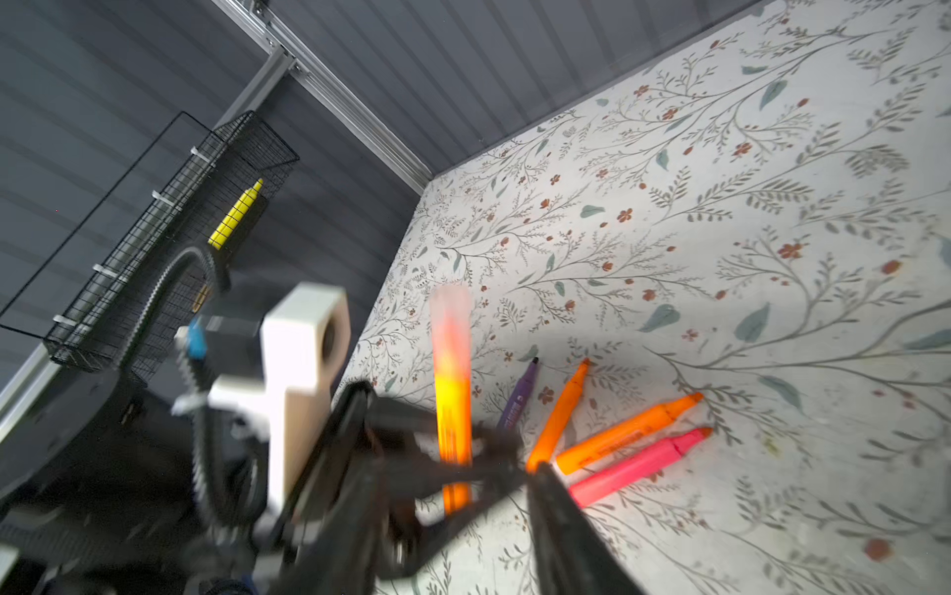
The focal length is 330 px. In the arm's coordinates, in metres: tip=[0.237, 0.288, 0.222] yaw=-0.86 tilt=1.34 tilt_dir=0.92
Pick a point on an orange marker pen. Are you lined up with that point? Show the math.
Orange marker pen: at (453, 437)
Going straight down, the gripper lands at: (685, 570)
Gap right in the picture ≈ -0.028 m
Gap up in the picture ≈ 0.029 m
Picture right, in the arm's axes = (cos(yaw), sin(yaw)) = (cos(-0.86), sin(-0.86)) = (0.652, -0.758)
Picture up, in the arm's axes = (-sin(yaw), cos(yaw)) = (0.758, 0.652)
Move = gap right × picture right + gap up × picture up = -0.028 × (0.652, -0.758) + 0.029 × (0.758, 0.652) = (0.004, 0.040) m
Target = tip + move = (0.237, 0.288) + (0.004, 0.040) = (0.241, 0.328) m
Distance to move = √(0.004² + 0.040²) = 0.040 m
Lined up (within 0.02 m)? 0.040 ≥ 0.02, so no
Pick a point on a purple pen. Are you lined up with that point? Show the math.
Purple pen: at (526, 383)
Going straight down, the gripper lands at: (685, 570)
Gap right in the picture ≈ -0.078 m
Gap up in the picture ≈ 0.148 m
Picture right, in the arm's axes = (cos(yaw), sin(yaw)) = (cos(-0.86), sin(-0.86)) = (0.652, -0.758)
Picture up, in the arm's axes = (-sin(yaw), cos(yaw)) = (0.758, 0.652)
Move = gap right × picture right + gap up × picture up = -0.078 × (0.652, -0.758) + 0.148 × (0.758, 0.652) = (0.061, 0.156) m
Target = tip + move = (0.237, 0.288) + (0.061, 0.156) = (0.298, 0.444) m
Distance to move = √(0.061² + 0.156²) = 0.168 m
Lined up (within 0.02 m)? 0.168 ≥ 0.02, so no
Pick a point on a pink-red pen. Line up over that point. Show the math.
Pink-red pen: at (668, 449)
Going straight down, the gripper lands at: (685, 570)
Gap right in the picture ≈ 0.021 m, ignoring height (the point only appears left of the landing spot because of the viewpoint)
Gap up in the picture ≈ 0.058 m
Picture right, in the arm's axes = (cos(yaw), sin(yaw)) = (cos(-0.86), sin(-0.86)) = (0.652, -0.758)
Picture up, in the arm's axes = (-sin(yaw), cos(yaw)) = (0.758, 0.652)
Move = gap right × picture right + gap up × picture up = 0.021 × (0.652, -0.758) + 0.058 × (0.758, 0.652) = (0.058, 0.022) m
Target = tip + move = (0.237, 0.288) + (0.058, 0.022) = (0.295, 0.310) m
Distance to move = √(0.058² + 0.022²) = 0.062 m
Lined up already (within 0.02 m)? 0.062 ≥ 0.02, so no
